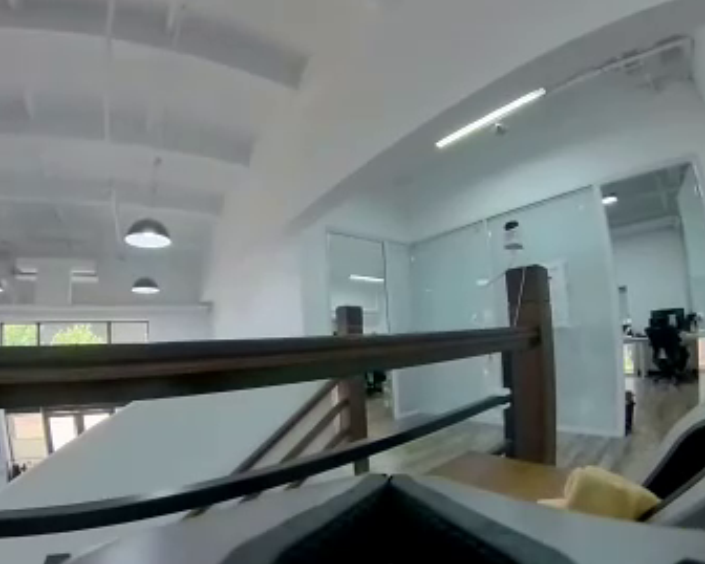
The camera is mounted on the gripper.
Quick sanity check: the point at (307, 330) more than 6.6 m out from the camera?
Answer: No
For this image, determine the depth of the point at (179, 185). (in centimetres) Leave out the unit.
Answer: 441.9
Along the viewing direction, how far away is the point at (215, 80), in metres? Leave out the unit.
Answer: 2.896
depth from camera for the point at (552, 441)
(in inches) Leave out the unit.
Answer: 42.0
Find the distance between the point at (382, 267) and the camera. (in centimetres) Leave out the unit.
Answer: 409.7
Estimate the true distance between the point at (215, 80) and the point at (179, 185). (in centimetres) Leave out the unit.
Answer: 199.5
